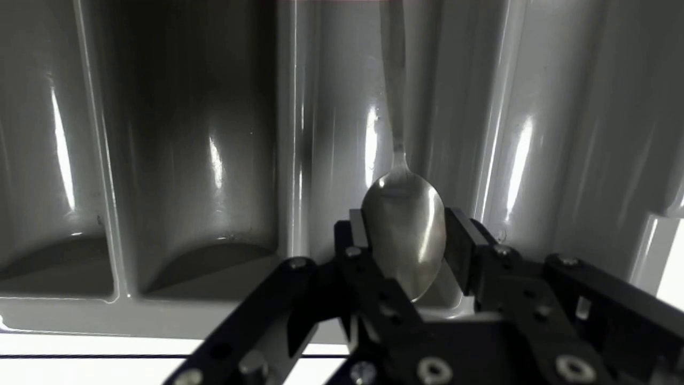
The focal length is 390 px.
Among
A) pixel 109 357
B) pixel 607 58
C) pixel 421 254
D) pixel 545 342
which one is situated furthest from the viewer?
pixel 109 357

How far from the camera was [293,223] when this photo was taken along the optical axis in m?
0.272

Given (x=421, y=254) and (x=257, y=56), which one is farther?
(x=257, y=56)

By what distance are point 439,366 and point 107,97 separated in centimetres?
25.5

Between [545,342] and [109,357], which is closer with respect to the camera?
[545,342]

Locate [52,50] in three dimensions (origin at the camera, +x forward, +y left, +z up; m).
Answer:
(0.297, 0.219, 0.109)

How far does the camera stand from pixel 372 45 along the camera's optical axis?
303 mm

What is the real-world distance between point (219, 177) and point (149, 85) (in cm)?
8.8

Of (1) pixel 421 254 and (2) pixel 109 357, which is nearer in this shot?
(1) pixel 421 254

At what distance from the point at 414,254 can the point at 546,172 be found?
226mm

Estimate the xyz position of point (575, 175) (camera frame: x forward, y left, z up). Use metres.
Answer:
(0.323, -0.193, 0.016)

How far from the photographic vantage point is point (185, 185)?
32.8 centimetres

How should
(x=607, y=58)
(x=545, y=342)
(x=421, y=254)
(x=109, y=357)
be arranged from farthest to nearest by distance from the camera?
(x=109, y=357) → (x=607, y=58) → (x=421, y=254) → (x=545, y=342)

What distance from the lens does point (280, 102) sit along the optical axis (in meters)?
0.313

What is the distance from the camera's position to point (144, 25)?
0.283 meters

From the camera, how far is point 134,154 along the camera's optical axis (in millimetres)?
276

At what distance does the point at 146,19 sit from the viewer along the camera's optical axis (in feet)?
0.929

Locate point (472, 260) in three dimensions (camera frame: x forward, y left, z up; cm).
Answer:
(13.5, -4.5, -2.3)

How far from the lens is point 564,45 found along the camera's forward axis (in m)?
0.305

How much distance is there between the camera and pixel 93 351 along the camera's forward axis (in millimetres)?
392

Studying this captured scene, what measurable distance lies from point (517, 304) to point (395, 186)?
0.279 ft

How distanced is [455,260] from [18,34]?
34.6cm

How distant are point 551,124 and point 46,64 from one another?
40.0 centimetres
